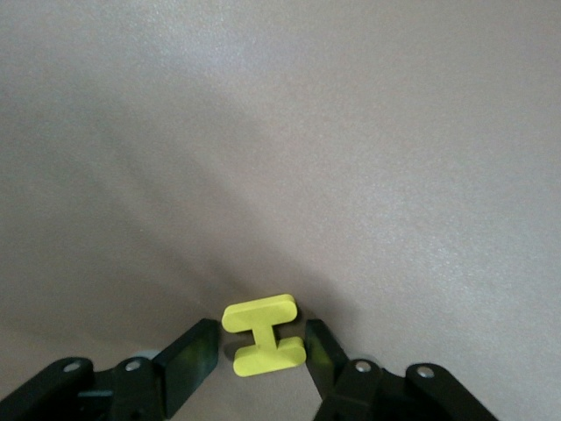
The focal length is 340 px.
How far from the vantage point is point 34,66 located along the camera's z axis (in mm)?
135

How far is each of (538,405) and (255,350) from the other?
13.4 centimetres

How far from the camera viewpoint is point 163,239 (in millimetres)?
144

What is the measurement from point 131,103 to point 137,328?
3.78 inches

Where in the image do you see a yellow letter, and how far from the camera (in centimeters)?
(263, 336), 14.2 centimeters

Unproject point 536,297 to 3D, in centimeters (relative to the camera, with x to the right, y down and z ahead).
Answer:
(11.4, 3.8, 15.1)

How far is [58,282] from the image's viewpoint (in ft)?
0.476

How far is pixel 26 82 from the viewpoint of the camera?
136 mm

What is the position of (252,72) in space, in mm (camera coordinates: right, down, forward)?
(-13, -58, 138)

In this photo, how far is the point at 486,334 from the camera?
15.3cm

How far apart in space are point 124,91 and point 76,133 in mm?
27

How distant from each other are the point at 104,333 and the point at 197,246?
0.187 feet

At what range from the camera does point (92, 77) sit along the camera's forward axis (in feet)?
0.447

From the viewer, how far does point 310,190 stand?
144mm

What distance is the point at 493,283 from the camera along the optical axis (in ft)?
0.492
